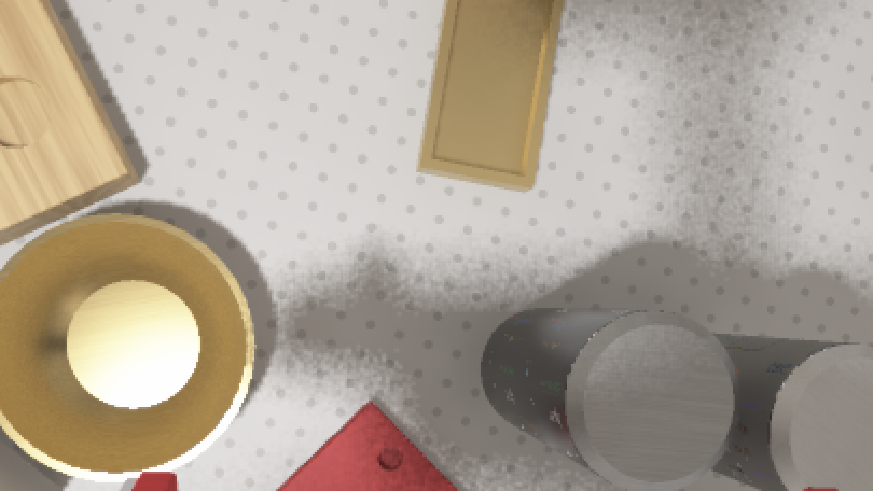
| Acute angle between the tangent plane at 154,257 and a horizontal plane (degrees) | 51 deg |
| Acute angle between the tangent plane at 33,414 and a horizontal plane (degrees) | 62 deg |
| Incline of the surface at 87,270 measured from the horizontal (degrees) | 46 deg |
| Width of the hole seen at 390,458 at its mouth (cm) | 1.0cm |
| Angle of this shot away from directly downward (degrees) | 9 deg |
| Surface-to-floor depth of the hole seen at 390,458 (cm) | 0.7cm |
